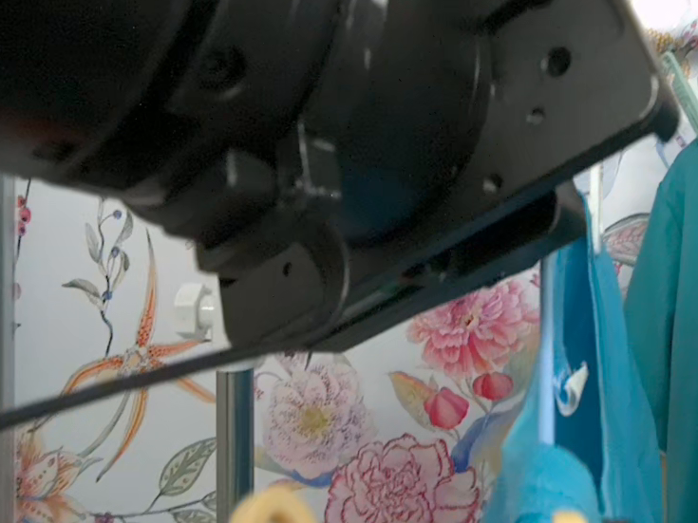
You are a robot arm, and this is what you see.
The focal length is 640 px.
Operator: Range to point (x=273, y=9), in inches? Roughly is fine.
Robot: approx. 3 inches
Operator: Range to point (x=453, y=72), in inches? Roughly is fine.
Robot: approx. 4 inches
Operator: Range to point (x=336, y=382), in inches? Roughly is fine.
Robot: approx. 27 inches
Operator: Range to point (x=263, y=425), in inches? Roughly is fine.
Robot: approx. 28 inches
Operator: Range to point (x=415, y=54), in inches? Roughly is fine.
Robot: approx. 4 inches
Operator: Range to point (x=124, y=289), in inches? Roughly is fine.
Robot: approx. 29 inches
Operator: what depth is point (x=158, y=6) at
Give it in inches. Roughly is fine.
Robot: approx. 3 inches
